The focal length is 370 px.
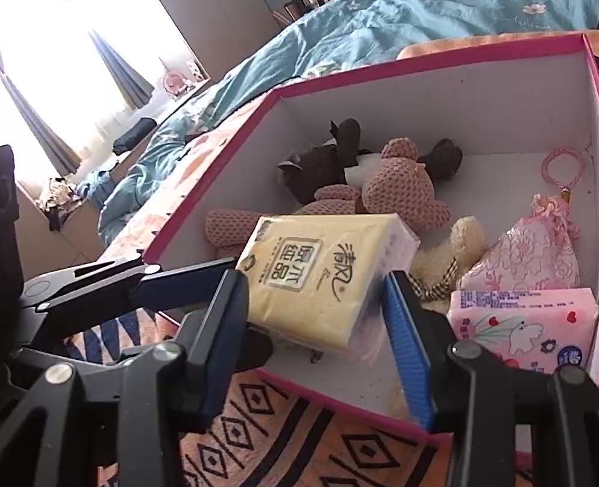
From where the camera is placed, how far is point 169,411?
0.07 metres

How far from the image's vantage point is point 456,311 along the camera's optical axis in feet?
0.51

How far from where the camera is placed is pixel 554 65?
0.596 feet

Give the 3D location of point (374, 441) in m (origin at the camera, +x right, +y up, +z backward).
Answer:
(0.044, -0.124, -0.203)

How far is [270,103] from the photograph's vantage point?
0.34 metres

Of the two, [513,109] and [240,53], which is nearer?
[513,109]

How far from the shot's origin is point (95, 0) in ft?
5.96

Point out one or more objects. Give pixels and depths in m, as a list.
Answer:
- yellow tissue pack (322, 273): 0.131 m

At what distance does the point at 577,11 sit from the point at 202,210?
878 mm

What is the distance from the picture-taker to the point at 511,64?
0.20 metres

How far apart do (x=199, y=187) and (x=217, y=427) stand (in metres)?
0.20

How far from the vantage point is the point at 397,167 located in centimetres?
24.3

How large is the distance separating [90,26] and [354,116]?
2.46 metres

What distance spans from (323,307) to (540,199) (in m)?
0.16

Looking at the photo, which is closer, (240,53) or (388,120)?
(388,120)

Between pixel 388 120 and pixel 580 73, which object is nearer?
pixel 580 73

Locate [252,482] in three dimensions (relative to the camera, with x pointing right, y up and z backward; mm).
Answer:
(-34, -170, -222)

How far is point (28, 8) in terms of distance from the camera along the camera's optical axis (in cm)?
154.7
